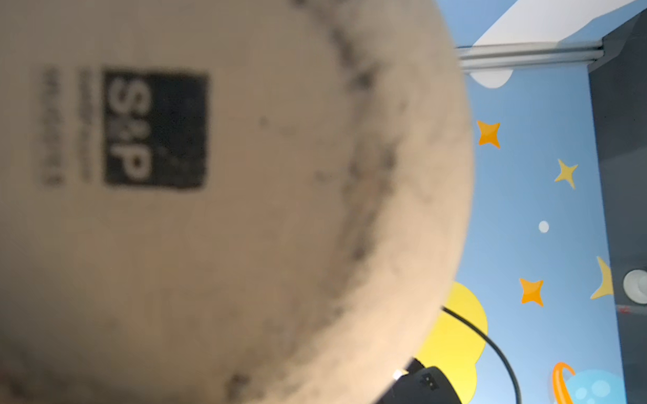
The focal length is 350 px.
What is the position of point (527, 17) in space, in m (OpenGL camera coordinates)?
(0.344, 0.292, -0.715)

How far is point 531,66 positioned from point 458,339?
0.552m

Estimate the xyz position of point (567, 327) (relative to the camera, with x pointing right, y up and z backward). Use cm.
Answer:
(48.6, -24.2, -77.1)

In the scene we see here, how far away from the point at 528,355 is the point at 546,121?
1.483ft

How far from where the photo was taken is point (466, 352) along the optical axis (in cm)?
72.6

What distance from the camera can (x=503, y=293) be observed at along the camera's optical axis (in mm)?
760

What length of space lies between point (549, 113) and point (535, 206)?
7.38 inches

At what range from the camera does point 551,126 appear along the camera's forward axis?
838 millimetres

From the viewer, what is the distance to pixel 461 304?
0.742 meters

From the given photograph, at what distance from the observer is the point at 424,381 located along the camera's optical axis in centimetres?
22.0

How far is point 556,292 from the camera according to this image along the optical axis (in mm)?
780

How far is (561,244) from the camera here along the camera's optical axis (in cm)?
79.9

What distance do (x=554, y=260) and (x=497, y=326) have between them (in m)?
0.174

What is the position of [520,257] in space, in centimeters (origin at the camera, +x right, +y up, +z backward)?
(39.3, -11.1, -77.9)

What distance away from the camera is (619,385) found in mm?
772

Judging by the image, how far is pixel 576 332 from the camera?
773mm
